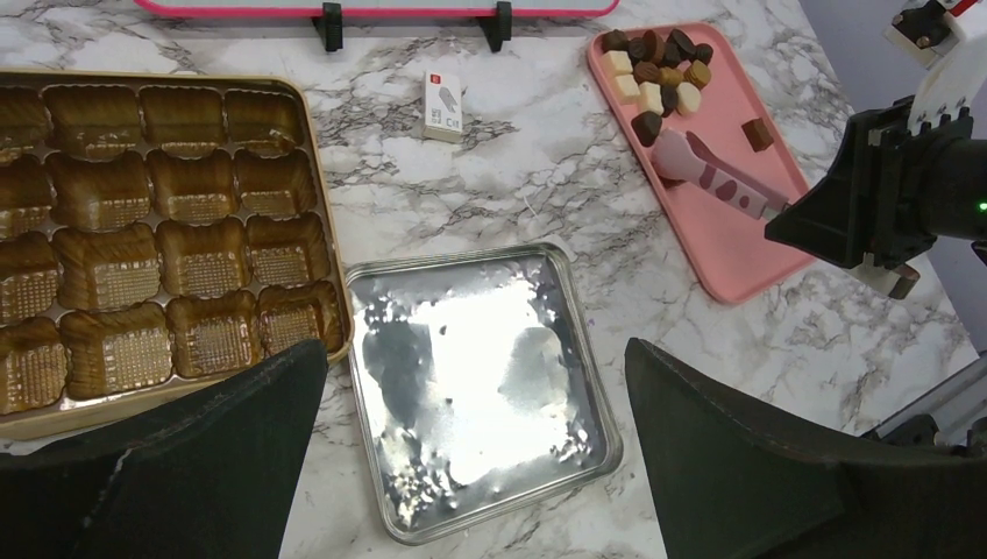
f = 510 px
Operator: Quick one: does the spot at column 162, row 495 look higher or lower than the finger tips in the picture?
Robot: lower
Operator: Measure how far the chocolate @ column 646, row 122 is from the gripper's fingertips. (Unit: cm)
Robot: 42.0 cm
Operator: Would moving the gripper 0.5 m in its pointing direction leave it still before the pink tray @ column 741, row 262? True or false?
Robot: false
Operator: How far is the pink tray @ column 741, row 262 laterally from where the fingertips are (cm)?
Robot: right by 25.7 cm
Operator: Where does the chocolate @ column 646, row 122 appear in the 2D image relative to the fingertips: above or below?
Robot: above
